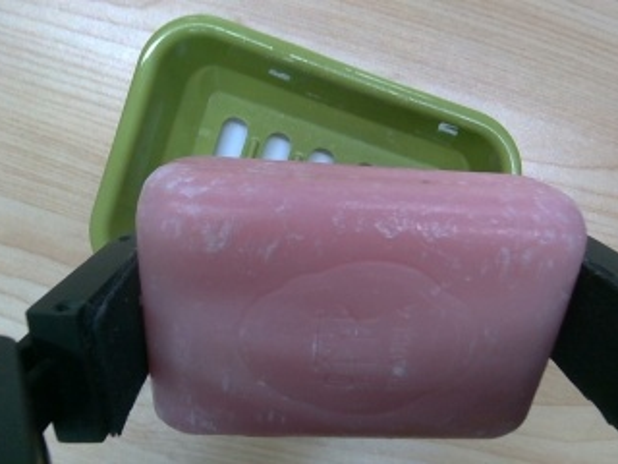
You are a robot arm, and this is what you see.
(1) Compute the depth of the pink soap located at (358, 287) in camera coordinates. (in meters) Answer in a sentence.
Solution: The pink soap located at (358, 287) has a depth from the camera of 0.067 m.
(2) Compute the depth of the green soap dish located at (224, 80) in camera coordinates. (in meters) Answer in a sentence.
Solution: The green soap dish located at (224, 80) has a depth from the camera of 0.153 m.
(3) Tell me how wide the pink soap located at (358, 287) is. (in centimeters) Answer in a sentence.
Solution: To fit around the pink soap located at (358, 287), the fingers should spread 4.8 cm.
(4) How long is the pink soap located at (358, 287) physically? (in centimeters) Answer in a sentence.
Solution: Taking its longest dimension, the pink soap located at (358, 287) measures about 7.3 cm.
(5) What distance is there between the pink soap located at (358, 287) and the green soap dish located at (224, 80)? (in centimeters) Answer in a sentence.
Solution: The pink soap located at (358, 287) and the green soap dish located at (224, 80) sit about 11.5 cm from each other.
